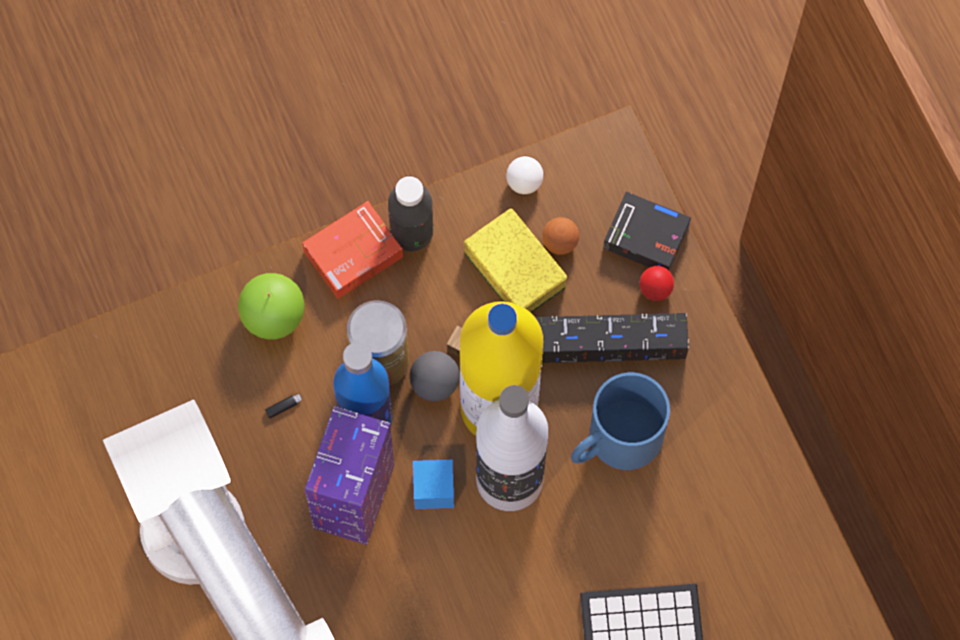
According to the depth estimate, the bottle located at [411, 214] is 2.9 m from the camera.
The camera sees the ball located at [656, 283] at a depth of 3.0 m.
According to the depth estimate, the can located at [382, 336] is 2.9 m from the camera.
